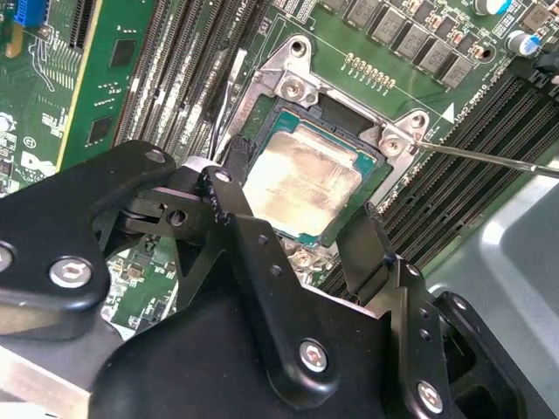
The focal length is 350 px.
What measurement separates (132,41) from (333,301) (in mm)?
103

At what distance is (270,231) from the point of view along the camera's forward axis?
3.56 inches

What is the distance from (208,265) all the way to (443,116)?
0.109m

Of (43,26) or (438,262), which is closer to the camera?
(43,26)

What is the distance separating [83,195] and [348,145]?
0.100 m

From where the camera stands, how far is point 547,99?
133 millimetres

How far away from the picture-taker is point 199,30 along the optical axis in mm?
121

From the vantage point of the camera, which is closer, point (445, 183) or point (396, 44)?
point (396, 44)

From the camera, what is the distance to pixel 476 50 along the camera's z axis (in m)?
0.124

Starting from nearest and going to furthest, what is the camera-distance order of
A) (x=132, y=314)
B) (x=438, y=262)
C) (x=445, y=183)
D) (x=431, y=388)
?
(x=431, y=388), (x=445, y=183), (x=438, y=262), (x=132, y=314)

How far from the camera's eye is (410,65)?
0.419ft

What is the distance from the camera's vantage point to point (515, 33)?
0.397ft

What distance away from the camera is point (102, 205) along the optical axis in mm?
75

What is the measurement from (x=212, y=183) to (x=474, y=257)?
0.134m

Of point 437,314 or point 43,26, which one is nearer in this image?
point 437,314

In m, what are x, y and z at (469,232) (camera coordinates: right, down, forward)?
(0.094, 0.012, 0.169)

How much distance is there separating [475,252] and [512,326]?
0.039 m

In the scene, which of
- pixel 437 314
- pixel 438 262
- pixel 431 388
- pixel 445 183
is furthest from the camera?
pixel 438 262

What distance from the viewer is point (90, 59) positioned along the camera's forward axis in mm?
98

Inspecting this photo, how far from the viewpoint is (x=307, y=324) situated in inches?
2.68

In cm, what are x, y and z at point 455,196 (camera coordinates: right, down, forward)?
(8.1, -0.5, 15.8)

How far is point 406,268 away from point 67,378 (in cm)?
9.8

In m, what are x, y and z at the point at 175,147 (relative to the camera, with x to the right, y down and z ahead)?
(-0.043, -0.025, 0.146)
